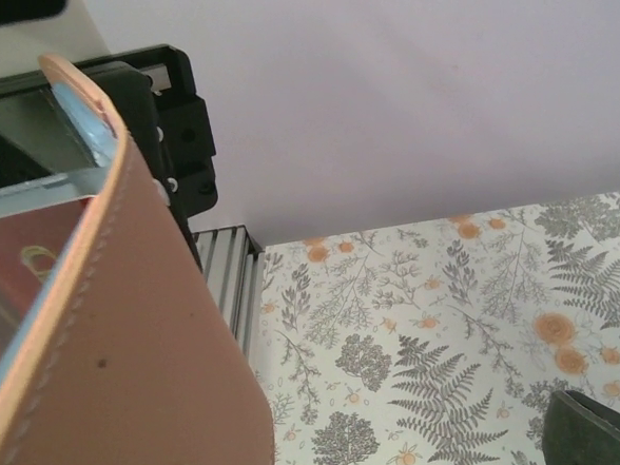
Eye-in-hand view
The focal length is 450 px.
Which direction and how far sideways to align the fingertips with the tan outer cover at 129,408? 3.7 cm to the left
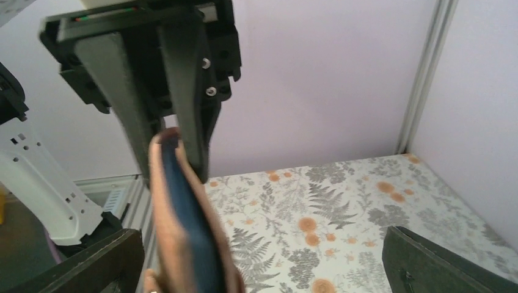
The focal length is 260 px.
Which direction and how far sideways to align the fingertips with the leather at 177,279? 2.6 cm to the left
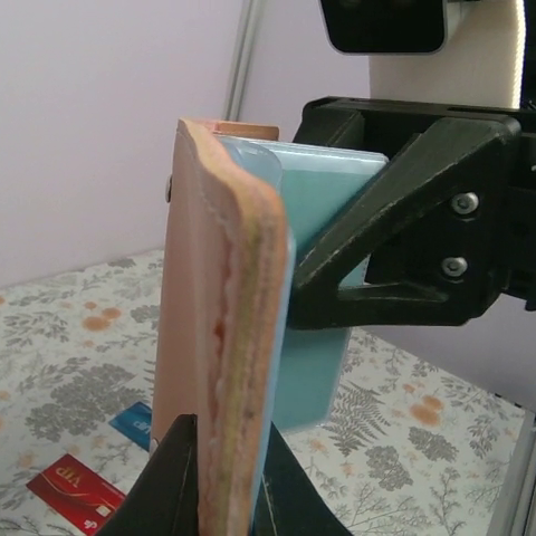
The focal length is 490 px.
Which direction and how far sideways to align the fingertips with the red card at 73,490? 14.0 cm to the left
